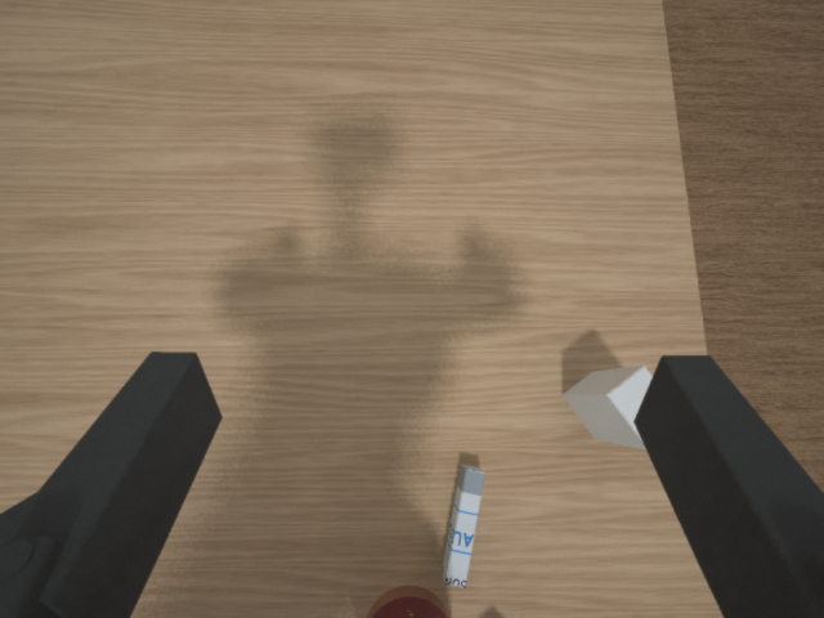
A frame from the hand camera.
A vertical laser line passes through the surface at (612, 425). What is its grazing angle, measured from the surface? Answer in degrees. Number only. 0
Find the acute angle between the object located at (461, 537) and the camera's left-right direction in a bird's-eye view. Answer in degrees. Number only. 78
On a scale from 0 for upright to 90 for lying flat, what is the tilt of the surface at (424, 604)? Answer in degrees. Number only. 0
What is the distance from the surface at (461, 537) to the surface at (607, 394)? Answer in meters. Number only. 0.11
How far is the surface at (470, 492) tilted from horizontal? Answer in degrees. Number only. 1
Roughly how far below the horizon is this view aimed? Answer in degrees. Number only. 79
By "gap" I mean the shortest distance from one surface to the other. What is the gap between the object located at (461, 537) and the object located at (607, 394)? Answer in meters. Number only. 0.07
